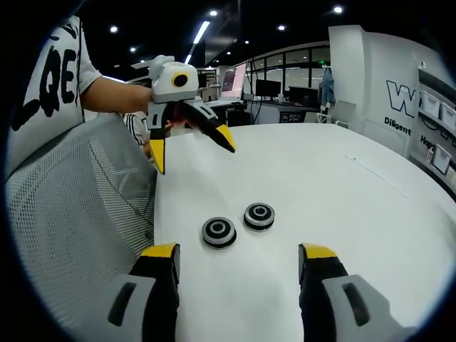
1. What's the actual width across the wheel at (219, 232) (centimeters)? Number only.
4.3
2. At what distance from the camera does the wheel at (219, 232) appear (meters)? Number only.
0.175
